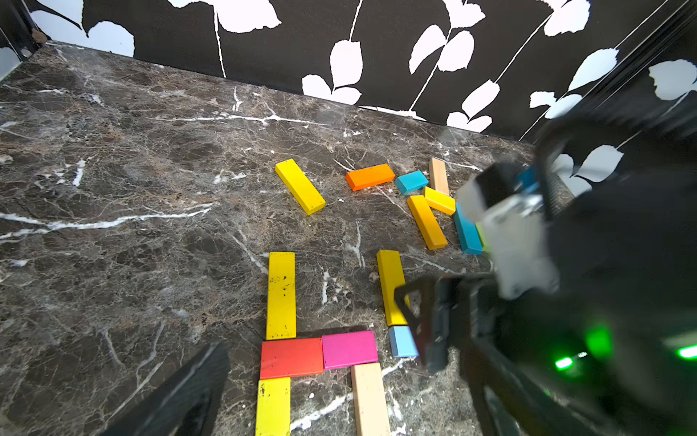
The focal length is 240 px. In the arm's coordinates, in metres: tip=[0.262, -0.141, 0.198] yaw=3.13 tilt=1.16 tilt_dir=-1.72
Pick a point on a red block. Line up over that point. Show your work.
Red block: at (291, 358)
Going straight down, the gripper lands at: (286, 390)
Gap right in the picture ≈ 0.002 m
Gap up in the picture ≈ 0.024 m
Picture right, in the arm's axes = (cos(yaw), sin(yaw)) = (cos(3.13), sin(3.13)) = (-1.000, 0.012)
Picture up, in the arm's axes = (-sin(yaw), cos(yaw)) = (-0.012, -1.000)
Move = gap right · picture right + gap up · picture up = 0.002 · (-1.000, 0.012) + 0.024 · (-0.012, -1.000) = (-0.002, -0.024) m
Goal = tip + move = (0.262, -0.141) + (-0.002, -0.024) = (0.260, -0.165) m
Length of the move = √((-0.002)² + (-0.024)²) = 0.024 m
Lined up to begin with (within 0.02 m)? 0.024 ≥ 0.02, so no
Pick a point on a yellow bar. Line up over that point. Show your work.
Yellow bar: at (289, 171)
Going straight down, the gripper lands at: (286, 390)
Gap right in the picture ≈ -0.031 m
Gap up in the picture ≈ 0.253 m
Picture right, in the arm's axes = (cos(yaw), sin(yaw)) = (cos(3.13), sin(3.13)) = (-1.000, 0.012)
Picture up, in the arm's axes = (-sin(yaw), cos(yaw)) = (-0.012, -1.000)
Move = gap right · picture right + gap up · picture up = -0.031 · (-1.000, 0.012) + 0.253 · (-0.012, -1.000) = (0.028, -0.253) m
Goal = tip + move = (0.262, -0.141) + (0.028, -0.253) = (0.290, -0.394) m
Length of the move = √(0.028² + (-0.253)²) = 0.255 m
Lined up to begin with (within 0.02 m)? 0.255 ≥ 0.02, so no
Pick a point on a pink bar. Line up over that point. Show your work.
Pink bar: at (347, 348)
Going straight down, the gripper lands at: (286, 390)
Gap right in the picture ≈ 0.059 m
Gap up in the picture ≈ 0.034 m
Picture right, in the arm's axes = (cos(yaw), sin(yaw)) = (cos(3.13), sin(3.13)) = (-1.000, 0.012)
Picture up, in the arm's axes = (-sin(yaw), cos(yaw)) = (-0.012, -1.000)
Move = gap right · picture right + gap up · picture up = 0.059 · (-1.000, 0.012) + 0.034 · (-0.012, -1.000) = (-0.059, -0.033) m
Goal = tip + move = (0.262, -0.141) + (-0.059, -0.033) = (0.203, -0.174) m
Length of the move = √((-0.059)² + (-0.033)²) = 0.068 m
Lined up to begin with (within 0.02 m)? 0.068 ≥ 0.02, so no
